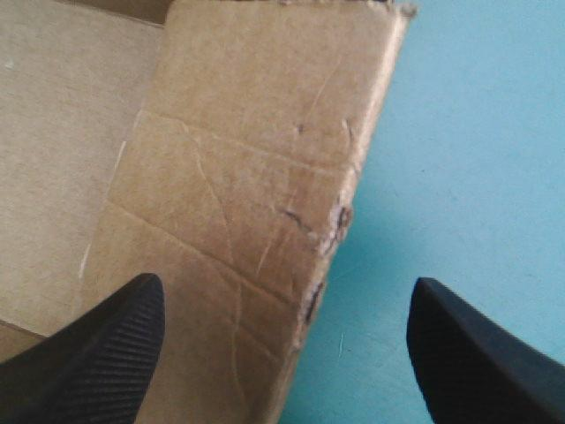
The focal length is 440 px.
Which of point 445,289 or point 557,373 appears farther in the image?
point 445,289

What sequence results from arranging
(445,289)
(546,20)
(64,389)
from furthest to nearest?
1. (546,20)
2. (445,289)
3. (64,389)

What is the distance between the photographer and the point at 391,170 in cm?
21.5

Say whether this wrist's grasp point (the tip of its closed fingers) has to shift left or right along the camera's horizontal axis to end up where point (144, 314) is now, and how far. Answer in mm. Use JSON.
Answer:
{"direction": "left", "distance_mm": 34}

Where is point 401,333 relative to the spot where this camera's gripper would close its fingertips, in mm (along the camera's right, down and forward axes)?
(57, 37, 92)

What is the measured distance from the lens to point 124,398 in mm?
97

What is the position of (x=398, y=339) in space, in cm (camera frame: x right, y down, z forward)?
(5.7, 7.2, 21.4)

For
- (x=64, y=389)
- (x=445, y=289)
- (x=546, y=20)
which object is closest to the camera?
(x=64, y=389)

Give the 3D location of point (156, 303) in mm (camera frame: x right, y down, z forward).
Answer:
(-33, 29, 115)

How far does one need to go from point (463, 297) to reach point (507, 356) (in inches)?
5.49

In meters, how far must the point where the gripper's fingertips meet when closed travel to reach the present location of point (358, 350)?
0.113

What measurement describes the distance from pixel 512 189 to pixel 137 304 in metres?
0.181

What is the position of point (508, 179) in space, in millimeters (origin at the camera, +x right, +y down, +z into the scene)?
(107, -6, 209)

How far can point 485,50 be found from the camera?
0.688 ft

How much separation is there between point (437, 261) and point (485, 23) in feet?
0.380

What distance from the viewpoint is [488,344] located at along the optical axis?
3.36 inches

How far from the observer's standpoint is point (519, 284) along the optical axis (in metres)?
0.208

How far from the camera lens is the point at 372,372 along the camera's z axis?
8.56 inches

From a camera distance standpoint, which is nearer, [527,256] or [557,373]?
[557,373]

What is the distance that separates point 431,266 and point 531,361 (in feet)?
0.446

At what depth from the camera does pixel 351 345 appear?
219 millimetres

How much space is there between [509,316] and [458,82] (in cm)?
11.4

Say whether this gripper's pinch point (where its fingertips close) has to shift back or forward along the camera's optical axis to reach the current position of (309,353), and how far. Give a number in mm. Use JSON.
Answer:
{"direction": "forward", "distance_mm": 99}

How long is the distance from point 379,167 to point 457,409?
136 mm

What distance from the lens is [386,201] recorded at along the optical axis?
0.215m

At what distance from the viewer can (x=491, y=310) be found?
0.686ft

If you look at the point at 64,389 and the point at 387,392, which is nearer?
the point at 64,389
